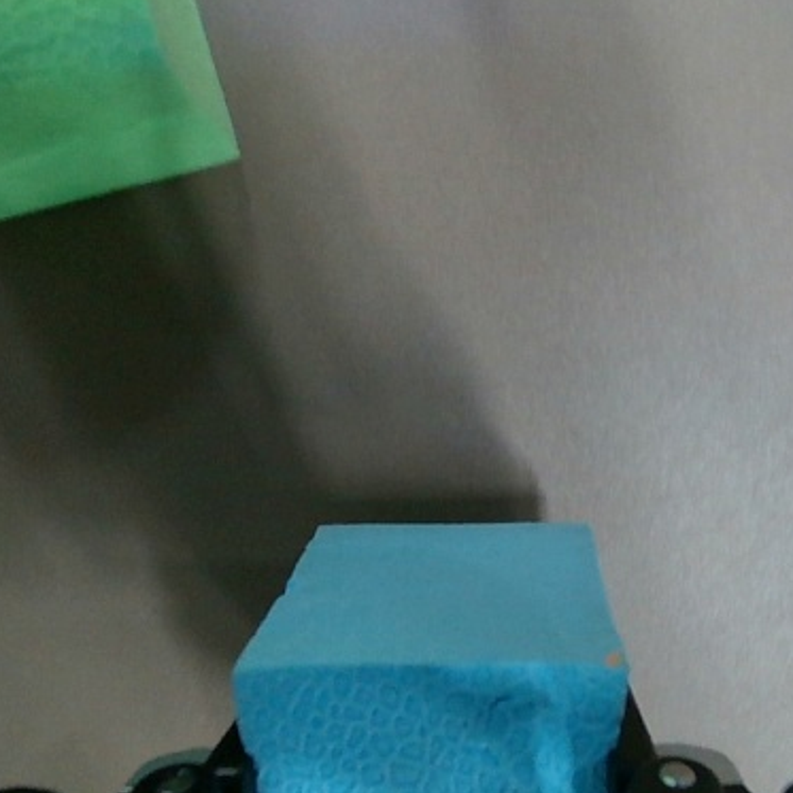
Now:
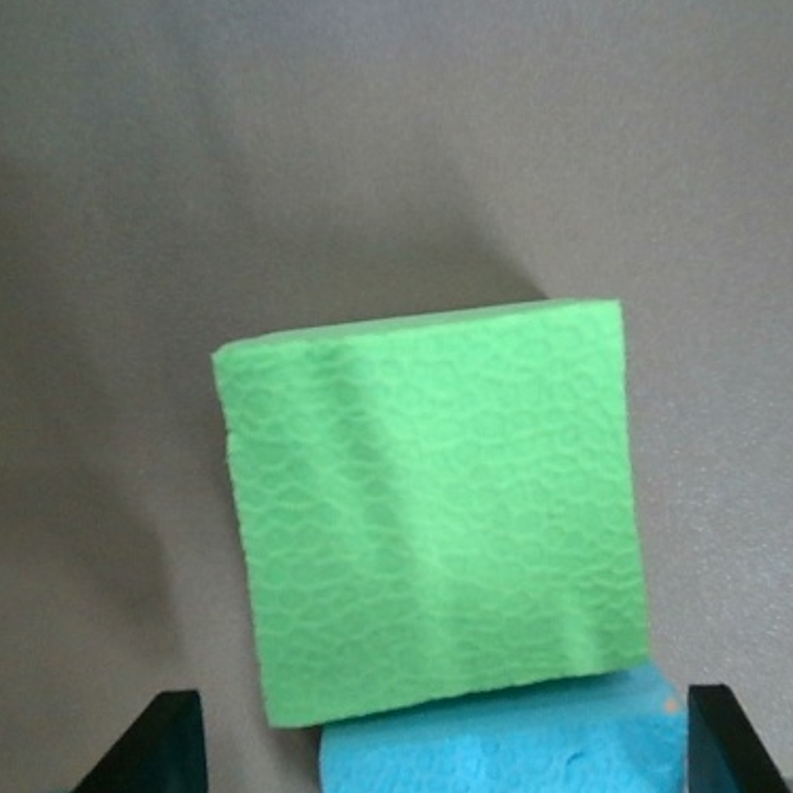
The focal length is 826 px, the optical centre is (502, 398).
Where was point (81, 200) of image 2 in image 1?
out of view
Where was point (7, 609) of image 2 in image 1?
out of view
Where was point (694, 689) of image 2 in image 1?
on the gripper
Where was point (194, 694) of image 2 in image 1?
on the gripper
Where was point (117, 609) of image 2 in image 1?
out of view
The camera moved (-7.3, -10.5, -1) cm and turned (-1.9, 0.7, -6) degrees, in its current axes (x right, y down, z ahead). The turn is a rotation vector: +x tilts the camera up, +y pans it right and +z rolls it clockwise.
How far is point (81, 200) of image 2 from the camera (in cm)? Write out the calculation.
Same point in image 1: out of view, so can't triangulate
Estimated depth ~ 17.2 cm
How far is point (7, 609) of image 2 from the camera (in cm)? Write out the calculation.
Same point in image 1: out of view, so can't triangulate
Estimated depth ~ 18.6 cm
